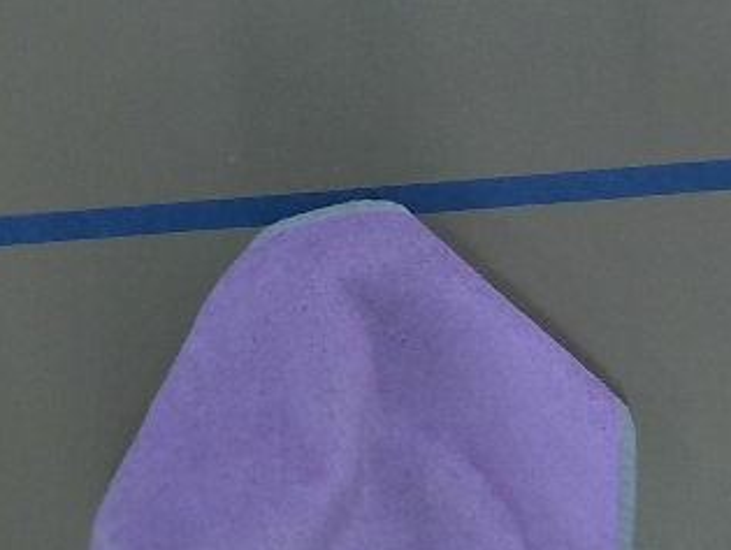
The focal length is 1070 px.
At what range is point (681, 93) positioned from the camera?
34.9 centimetres

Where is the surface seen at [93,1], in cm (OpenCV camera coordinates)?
(-9.1, -9.3, 38.2)

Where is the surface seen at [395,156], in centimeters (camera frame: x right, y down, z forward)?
(1.0, -4.0, 36.6)

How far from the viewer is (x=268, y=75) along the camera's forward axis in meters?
0.373

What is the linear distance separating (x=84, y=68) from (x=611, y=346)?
0.665 feet

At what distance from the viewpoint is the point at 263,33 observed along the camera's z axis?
37.3 cm

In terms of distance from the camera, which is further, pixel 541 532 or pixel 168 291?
pixel 168 291

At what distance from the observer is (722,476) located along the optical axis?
34.6 cm

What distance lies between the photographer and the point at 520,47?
0.358 meters

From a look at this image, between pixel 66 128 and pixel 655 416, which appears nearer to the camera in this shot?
pixel 655 416

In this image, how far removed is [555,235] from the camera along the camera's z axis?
356 mm

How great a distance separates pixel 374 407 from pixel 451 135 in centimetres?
9.4

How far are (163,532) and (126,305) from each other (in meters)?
0.083

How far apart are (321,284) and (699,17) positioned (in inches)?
6.05

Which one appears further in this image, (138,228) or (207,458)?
(138,228)

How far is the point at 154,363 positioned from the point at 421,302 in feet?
0.319

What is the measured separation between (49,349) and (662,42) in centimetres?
23.3

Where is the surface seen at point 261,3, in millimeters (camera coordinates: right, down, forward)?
(-35, -92, 373)

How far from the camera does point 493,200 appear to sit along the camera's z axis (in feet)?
1.181

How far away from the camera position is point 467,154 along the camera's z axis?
36.1cm

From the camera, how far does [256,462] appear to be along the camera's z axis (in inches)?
13.34
